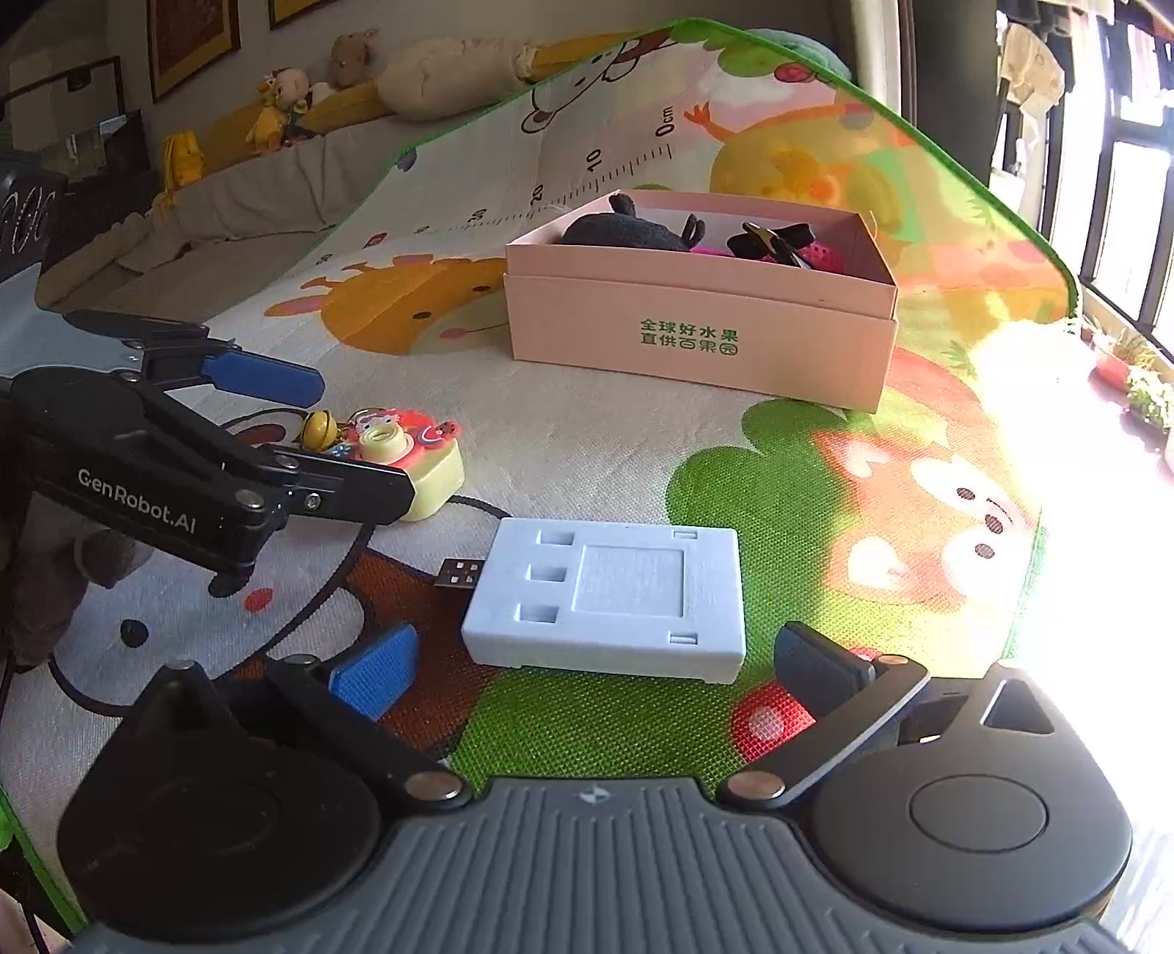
- Rotating the picture 90 degrees counterclockwise, which would sit farther right, the black plush toy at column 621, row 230 or the white plastic block at column 569, row 594?
- the white plastic block
- Which statement about distance from the camera is true: the black plush toy is nearer or the white plastic block at column 569, row 594 is nearer?
- the white plastic block is nearer
- If a ripple spread out evenly in all directions from the camera, which object would it pass first, the white plastic block at column 569, row 594 or the black plush toy?
- the white plastic block
- Pushing a blind up over this picture from the bottom, which disappears first: the white plastic block at column 569, row 594 or the black plush toy?
- the white plastic block
